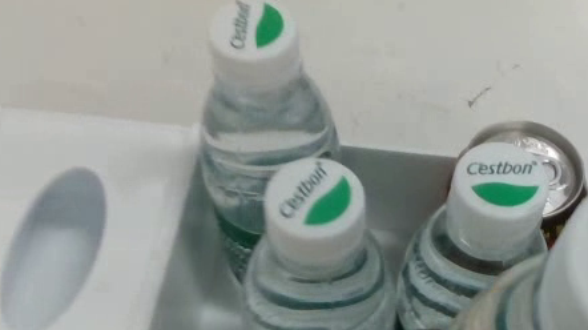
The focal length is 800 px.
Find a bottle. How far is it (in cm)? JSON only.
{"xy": [268, 119], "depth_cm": 31.8}
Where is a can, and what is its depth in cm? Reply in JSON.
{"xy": [543, 141], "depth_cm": 35.9}
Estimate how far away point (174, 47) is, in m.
0.535
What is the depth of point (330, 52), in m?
0.544
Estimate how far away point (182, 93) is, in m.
0.516
